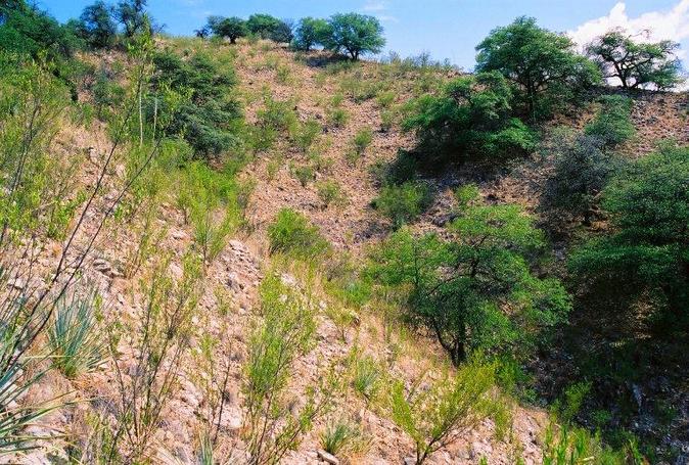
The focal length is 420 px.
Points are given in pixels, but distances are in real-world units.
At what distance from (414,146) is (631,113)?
8019 mm

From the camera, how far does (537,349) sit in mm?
9680

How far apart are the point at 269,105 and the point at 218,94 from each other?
293 cm

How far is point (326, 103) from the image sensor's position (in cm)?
1922

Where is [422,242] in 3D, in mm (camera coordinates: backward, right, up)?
(-8586, 1601, -209)

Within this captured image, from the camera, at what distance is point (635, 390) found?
8633mm

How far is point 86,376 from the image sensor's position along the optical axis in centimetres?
275

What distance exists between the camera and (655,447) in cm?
757

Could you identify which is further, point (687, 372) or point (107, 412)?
point (687, 372)

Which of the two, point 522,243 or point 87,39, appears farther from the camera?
point 87,39

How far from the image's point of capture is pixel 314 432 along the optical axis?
11.1ft

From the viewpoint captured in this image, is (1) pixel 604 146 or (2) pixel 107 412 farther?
(1) pixel 604 146

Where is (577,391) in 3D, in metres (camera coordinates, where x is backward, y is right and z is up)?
(-7.36, 4.08, -2.80)

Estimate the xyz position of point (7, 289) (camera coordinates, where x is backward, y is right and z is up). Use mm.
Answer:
(-2977, -2390, -406)

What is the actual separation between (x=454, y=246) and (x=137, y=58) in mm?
6745

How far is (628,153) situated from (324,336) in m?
13.2

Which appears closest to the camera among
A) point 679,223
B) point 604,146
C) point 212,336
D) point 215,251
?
point 212,336

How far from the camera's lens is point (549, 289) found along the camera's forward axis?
8.16 metres

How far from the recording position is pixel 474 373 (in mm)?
4078

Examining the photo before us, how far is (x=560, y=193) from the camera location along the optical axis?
1255 centimetres

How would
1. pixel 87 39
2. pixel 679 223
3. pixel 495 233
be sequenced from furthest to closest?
pixel 87 39, pixel 679 223, pixel 495 233

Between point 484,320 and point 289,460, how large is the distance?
211 inches

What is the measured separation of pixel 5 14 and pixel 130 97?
57.2 ft
